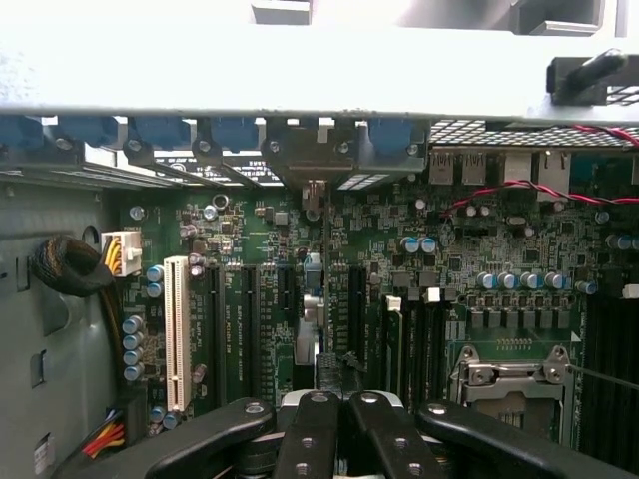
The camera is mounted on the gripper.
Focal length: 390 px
The spot at pixel column 485, row 155 — depth in centimetres? No need to be exact. Write numbers in words.
=> twenty-one centimetres
Farther one, the spot at pixel column 585, row 150 or the spot at pixel column 537, row 206?
=> the spot at pixel column 537, row 206
What is the depth value of the spot at pixel column 45, row 50 in centimetres? No need to be exact. Write numbers in words.
=> seven centimetres
Estimate how far the spot at pixel column 344, row 254 lies from the spot at pixel column 485, row 155 in the physical scene. I need it in centimetres. No need to be exact. Write numbers in words.
=> nine centimetres
